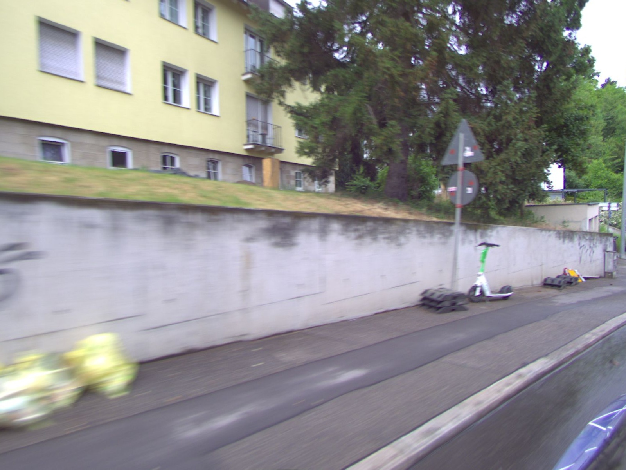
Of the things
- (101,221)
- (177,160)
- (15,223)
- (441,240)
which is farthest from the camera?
(177,160)

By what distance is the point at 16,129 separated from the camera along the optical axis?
9604mm

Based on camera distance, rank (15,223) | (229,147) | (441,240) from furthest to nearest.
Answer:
(229,147) → (441,240) → (15,223)

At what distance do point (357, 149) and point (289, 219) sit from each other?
37.9 ft

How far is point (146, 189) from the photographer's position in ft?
18.0

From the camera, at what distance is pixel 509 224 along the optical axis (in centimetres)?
950

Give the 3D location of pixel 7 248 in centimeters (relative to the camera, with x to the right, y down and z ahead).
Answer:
(-241, 11, 292)

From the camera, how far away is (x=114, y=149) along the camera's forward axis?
1192cm

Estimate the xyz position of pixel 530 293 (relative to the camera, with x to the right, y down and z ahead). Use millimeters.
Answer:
(4875, 1259, 9060)

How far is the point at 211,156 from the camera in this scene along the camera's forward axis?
15.3 meters

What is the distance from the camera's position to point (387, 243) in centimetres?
639

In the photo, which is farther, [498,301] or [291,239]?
[498,301]

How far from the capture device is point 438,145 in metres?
9.78

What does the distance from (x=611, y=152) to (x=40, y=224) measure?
245 feet

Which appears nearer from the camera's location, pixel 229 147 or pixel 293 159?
pixel 229 147

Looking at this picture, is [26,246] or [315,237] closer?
[26,246]

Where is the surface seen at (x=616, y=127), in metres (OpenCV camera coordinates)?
(59.63, -20.41, 80.15)

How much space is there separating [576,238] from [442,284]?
763cm

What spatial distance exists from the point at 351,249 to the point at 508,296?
181 inches

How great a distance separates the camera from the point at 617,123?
230 ft

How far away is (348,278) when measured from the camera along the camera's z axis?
19.0 feet

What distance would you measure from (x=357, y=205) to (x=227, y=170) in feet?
27.7

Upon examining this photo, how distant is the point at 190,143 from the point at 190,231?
11.2 m
